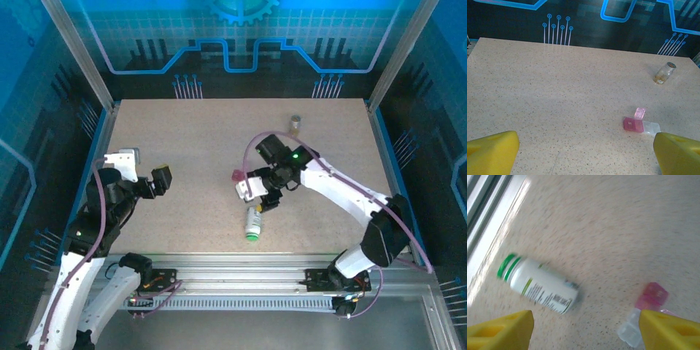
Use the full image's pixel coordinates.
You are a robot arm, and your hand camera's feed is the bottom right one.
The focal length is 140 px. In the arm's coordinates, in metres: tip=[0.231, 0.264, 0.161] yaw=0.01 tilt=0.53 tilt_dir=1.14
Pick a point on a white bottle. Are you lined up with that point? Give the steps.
White bottle: at (537, 290)
Where the gripper would land: (567, 290)
Offset right in the image ≈ -0.038 m
Offset up in the image ≈ 0.003 m
Image right, in the arm's axes = (cos(yaw), sin(yaw)) = (cos(0.01), sin(0.01)) = (1.000, 0.010)
Image up, in the arm's axes = (-sin(yaw), cos(yaw)) = (-0.010, 1.000)
Move = offset right * image right + offset up * image up = -0.038 * (1.000, 0.010) + 0.003 * (-0.010, 1.000) = (-0.038, 0.003) m
Goal = tip + move = (0.231, 0.264) + (-0.038, 0.003) = (0.193, 0.267) m
Distance to move = sqrt((-0.038)^2 + 0.003^2) = 0.038 m
Lined up (within 0.02 m)? 0.038 >= 0.02, so no
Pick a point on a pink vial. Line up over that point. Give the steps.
Pink vial: at (649, 299)
Where the gripper would land: (567, 290)
Offset right in the image ≈ 0.147 m
Offset up in the image ≈ -0.025 m
Image right, in the arm's axes = (cos(yaw), sin(yaw)) = (cos(0.01), sin(0.01)) = (1.000, 0.010)
Image up, in the arm's axes = (-sin(yaw), cos(yaw)) = (-0.010, 1.000)
Move = offset right * image right + offset up * image up = 0.147 * (1.000, 0.010) + (-0.025) * (-0.010, 1.000) = (0.147, -0.024) m
Goal = tip + move = (0.231, 0.264) + (0.147, -0.024) = (0.378, 0.240) m
Distance to move = sqrt(0.147^2 + (-0.024)^2) = 0.149 m
Already lined up (within 0.02 m)? 0.149 >= 0.02, so no
